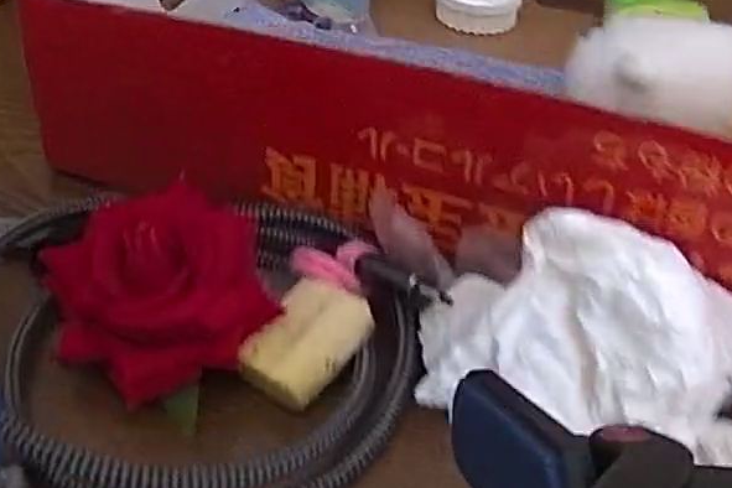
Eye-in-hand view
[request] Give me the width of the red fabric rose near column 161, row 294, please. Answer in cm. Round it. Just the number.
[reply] 5
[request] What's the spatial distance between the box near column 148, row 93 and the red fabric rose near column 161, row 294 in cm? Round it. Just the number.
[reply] 8
